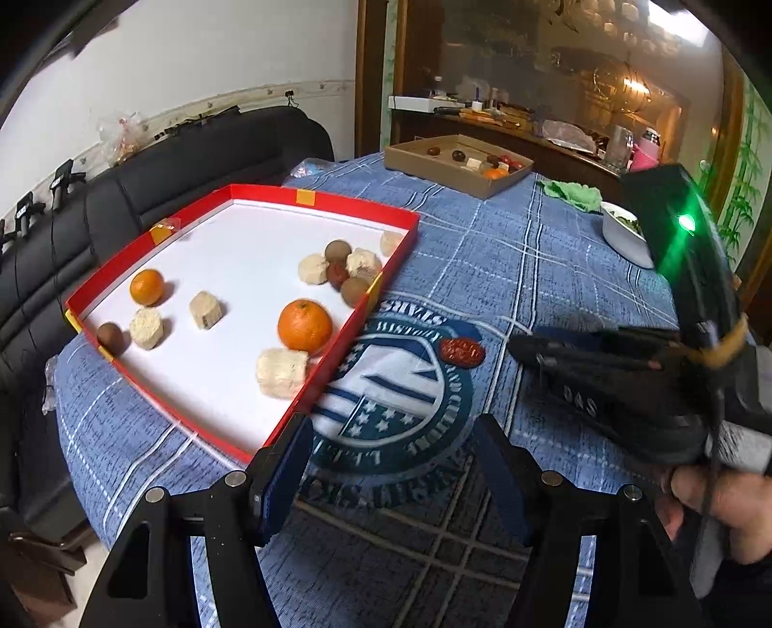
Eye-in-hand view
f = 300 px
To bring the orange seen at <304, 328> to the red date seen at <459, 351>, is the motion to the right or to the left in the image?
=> right
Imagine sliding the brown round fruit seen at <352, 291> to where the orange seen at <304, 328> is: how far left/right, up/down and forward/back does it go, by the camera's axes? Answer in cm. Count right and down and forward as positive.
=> [-2.3, 2.8, -4.1]
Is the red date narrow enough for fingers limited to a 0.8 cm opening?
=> no
